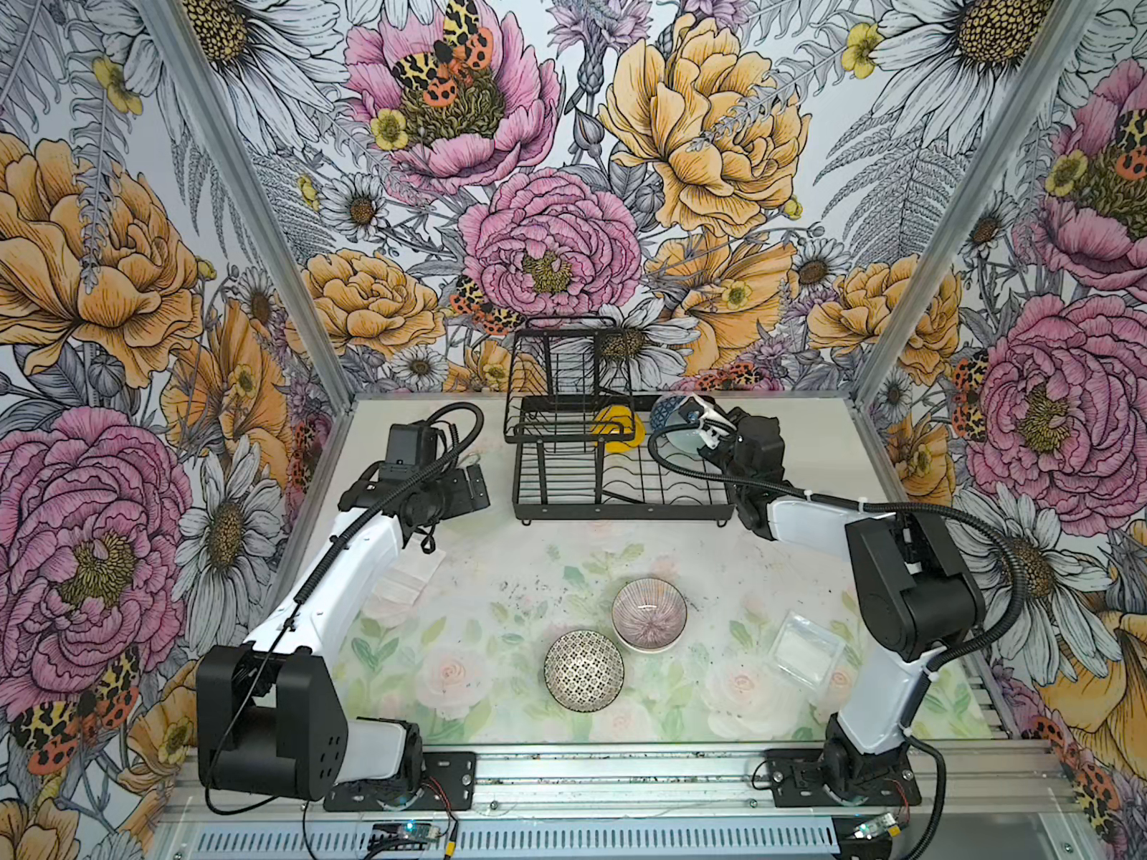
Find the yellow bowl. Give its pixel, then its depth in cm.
(619, 422), 82.4 cm
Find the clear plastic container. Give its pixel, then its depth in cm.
(804, 653), 87.4 cm
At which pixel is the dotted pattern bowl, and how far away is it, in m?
(584, 671), 0.845 m
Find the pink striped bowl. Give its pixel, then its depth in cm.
(649, 615), 87.6 cm
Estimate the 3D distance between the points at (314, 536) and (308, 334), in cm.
41.0
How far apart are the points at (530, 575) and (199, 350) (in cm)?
62.2
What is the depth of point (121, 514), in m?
0.67
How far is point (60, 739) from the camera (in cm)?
59.2
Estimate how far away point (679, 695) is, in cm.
83.5
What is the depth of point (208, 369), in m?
0.83
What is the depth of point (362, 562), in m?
0.52
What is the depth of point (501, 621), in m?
0.91
